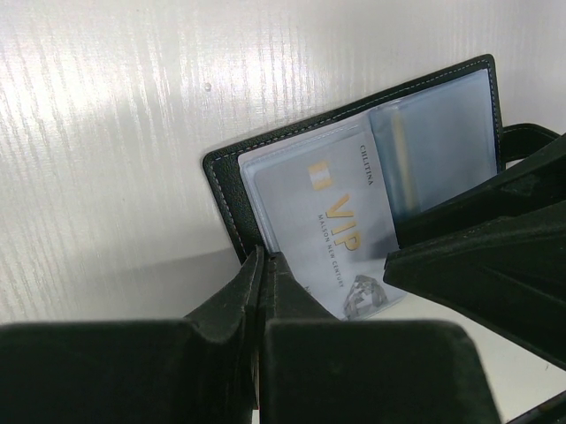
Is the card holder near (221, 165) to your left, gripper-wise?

Yep.

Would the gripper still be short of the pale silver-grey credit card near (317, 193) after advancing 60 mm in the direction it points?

Nope.

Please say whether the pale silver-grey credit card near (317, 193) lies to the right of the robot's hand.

Yep.

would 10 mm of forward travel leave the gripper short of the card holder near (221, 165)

Yep.

